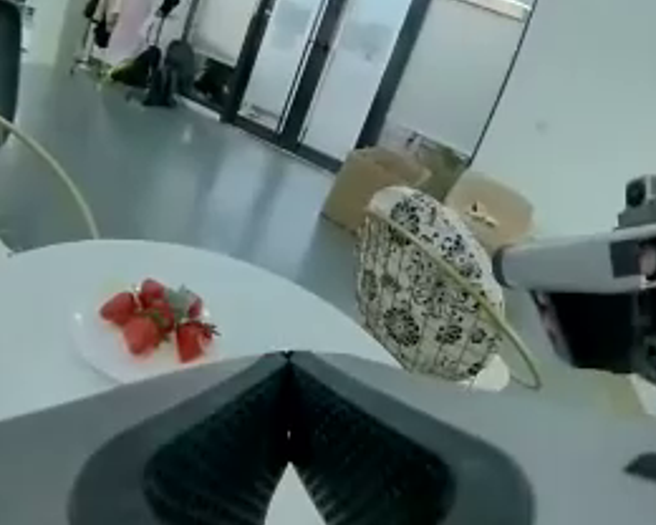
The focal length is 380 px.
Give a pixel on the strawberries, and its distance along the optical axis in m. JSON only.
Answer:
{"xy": [157, 316], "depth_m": 0.341}

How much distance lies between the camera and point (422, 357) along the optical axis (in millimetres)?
750

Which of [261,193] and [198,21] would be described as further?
[198,21]

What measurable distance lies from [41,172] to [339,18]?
9.744 ft

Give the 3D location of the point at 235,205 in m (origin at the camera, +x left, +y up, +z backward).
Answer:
(0.611, 0.367, -2.467)

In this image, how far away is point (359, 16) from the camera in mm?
3157

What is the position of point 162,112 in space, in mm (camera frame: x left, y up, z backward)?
(1710, 1510, -3478)

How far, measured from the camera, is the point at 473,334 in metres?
0.651

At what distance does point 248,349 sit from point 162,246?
7.55 inches

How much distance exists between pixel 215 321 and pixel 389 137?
3400 mm

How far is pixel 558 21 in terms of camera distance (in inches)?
95.46

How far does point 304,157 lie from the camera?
380.4 centimetres

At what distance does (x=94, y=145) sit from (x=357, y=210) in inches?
77.69

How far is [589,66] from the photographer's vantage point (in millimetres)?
2475

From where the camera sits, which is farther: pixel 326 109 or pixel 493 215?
pixel 326 109

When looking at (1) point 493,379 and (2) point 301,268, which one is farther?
(2) point 301,268

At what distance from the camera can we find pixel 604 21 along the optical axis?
2.300 metres

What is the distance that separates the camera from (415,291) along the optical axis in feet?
2.342
